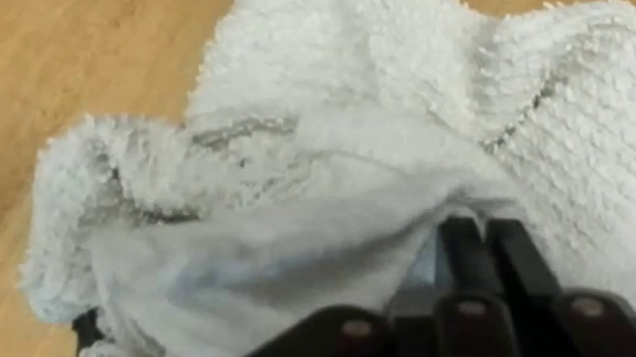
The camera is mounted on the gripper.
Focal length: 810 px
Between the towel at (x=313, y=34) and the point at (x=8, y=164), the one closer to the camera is the towel at (x=313, y=34).
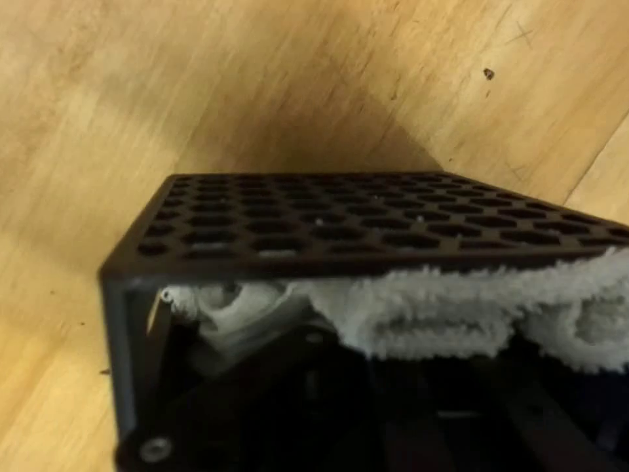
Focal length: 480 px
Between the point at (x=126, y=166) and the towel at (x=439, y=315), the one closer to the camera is the towel at (x=439, y=315).
